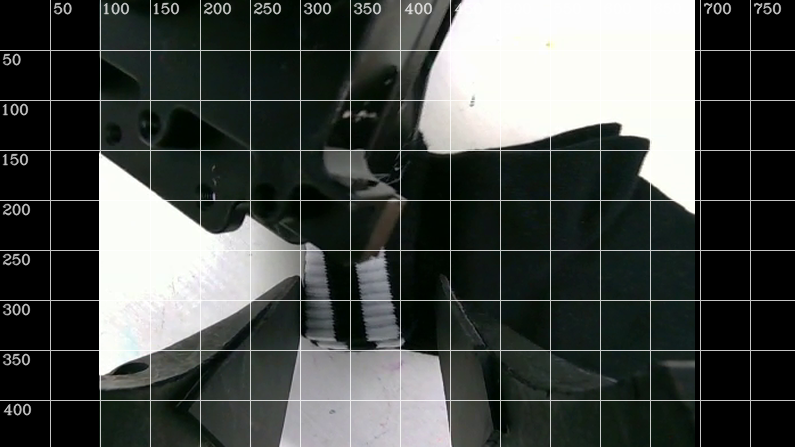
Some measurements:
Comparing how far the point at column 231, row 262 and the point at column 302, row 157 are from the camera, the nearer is the point at column 302, row 157.
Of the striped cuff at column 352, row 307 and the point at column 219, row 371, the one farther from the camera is the striped cuff at column 352, row 307.
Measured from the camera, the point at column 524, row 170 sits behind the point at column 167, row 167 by 0.10 m.
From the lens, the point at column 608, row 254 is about 0.17 m away.
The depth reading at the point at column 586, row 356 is 0.17 m.
